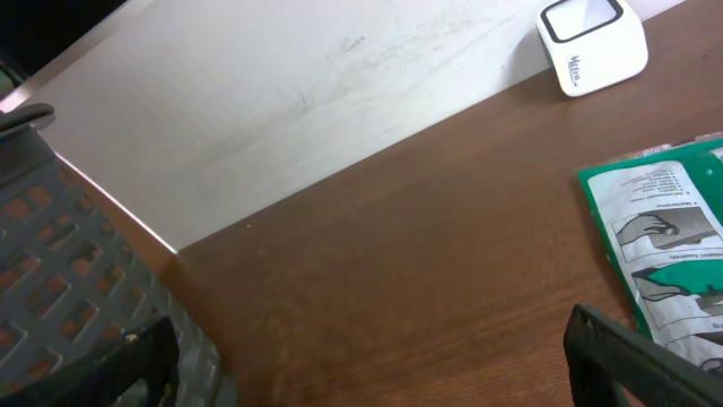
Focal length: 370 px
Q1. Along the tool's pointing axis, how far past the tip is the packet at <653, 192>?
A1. ~17cm

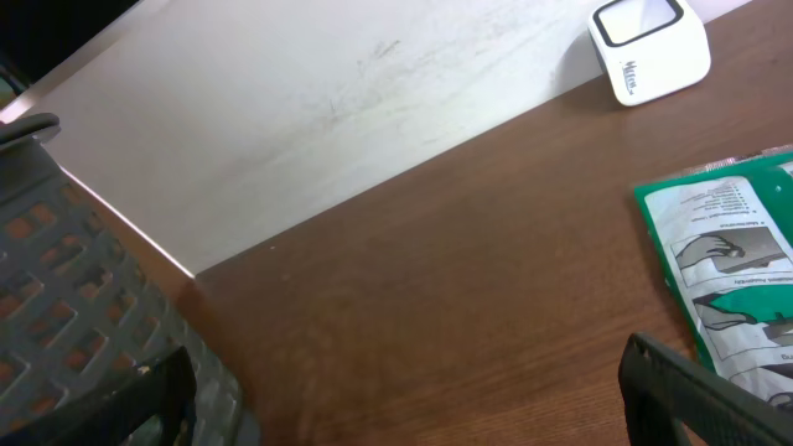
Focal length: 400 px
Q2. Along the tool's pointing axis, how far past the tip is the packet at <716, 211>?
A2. ~17cm

